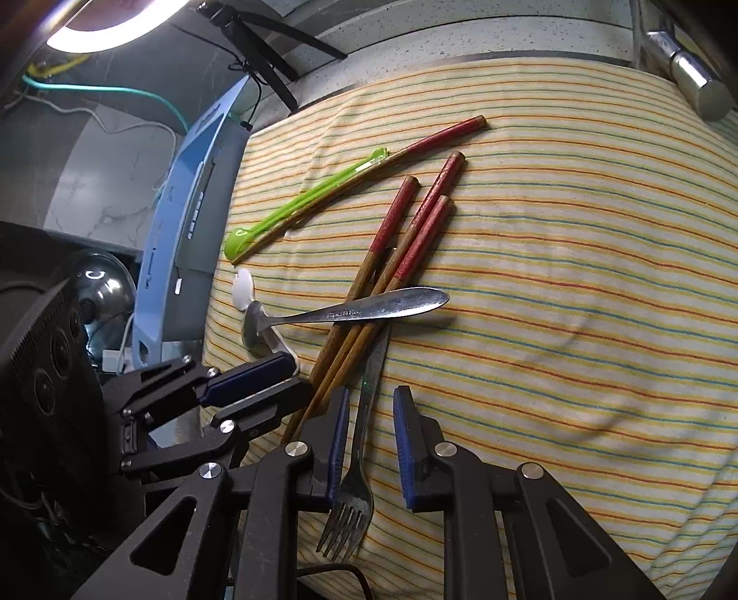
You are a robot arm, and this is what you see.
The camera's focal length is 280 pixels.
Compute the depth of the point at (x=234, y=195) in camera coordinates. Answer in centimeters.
Roughly 24.6 cm from the viewpoint.

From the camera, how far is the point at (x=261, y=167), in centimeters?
The depth is 23.0 cm.

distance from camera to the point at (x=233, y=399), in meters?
I'd estimate 0.138 m.

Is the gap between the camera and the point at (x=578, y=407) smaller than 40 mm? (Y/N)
N

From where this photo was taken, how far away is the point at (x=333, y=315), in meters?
The point at (x=333, y=315) sits about 0.146 m away.

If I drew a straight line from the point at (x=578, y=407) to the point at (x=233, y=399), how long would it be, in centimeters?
Around 16.4 cm, point to point.

